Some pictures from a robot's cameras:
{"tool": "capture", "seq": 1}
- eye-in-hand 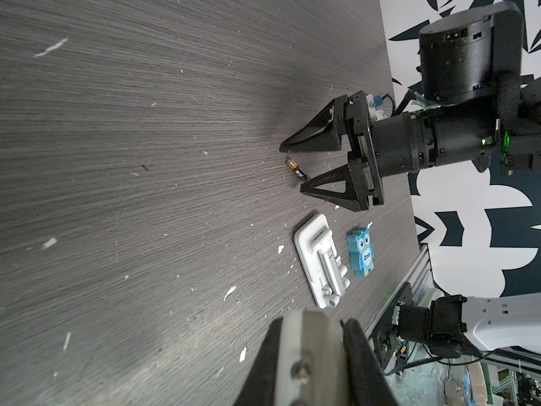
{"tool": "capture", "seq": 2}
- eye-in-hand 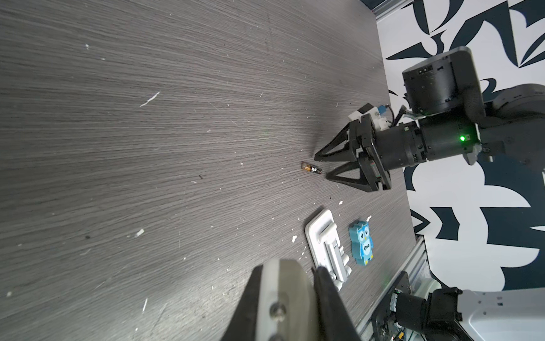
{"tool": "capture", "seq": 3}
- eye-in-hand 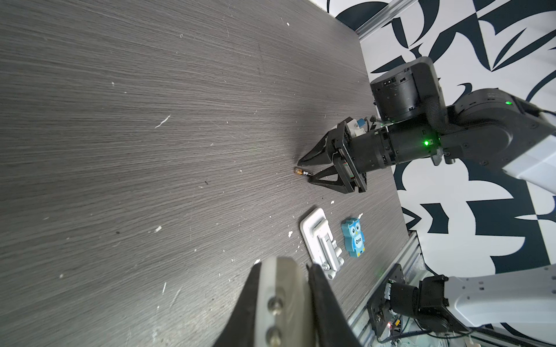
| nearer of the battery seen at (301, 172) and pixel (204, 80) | pixel (204, 80) |
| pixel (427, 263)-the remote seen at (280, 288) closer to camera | the remote seen at (280, 288) |
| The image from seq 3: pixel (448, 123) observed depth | 234 mm |
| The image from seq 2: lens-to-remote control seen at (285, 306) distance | 66 mm |
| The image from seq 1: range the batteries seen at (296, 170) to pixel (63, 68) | 224 mm |
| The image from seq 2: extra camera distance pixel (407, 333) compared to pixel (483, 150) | 268 mm |
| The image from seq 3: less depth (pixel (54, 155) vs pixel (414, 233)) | pixel (54, 155) |
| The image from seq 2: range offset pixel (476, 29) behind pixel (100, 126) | 326 mm |
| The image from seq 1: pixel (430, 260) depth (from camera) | 701 mm |
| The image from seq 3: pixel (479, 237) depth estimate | 590 mm |
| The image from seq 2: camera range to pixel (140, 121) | 206 mm |
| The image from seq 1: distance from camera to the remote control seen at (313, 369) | 64 mm |
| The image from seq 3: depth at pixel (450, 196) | 627 mm |
